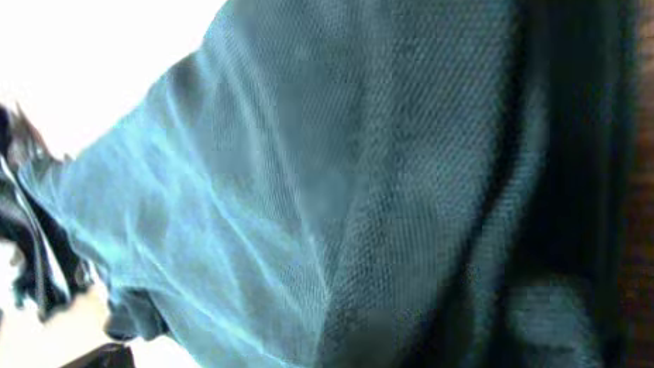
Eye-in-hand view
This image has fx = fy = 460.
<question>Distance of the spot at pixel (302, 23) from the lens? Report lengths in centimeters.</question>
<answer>8.8 cm from the camera.</answer>
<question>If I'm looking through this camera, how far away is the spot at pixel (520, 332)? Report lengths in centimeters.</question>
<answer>That's 6.9 cm.</answer>
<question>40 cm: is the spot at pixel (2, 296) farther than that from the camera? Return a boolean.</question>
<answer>true</answer>
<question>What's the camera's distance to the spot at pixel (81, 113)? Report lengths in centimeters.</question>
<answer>33.6 cm or so.</answer>
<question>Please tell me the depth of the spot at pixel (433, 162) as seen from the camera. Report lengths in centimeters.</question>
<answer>6.7 cm from the camera.</answer>
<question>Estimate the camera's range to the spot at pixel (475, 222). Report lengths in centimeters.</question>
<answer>About 6.6 cm from the camera.</answer>
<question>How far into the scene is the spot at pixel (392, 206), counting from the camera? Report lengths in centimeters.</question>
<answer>7.1 cm or so.</answer>
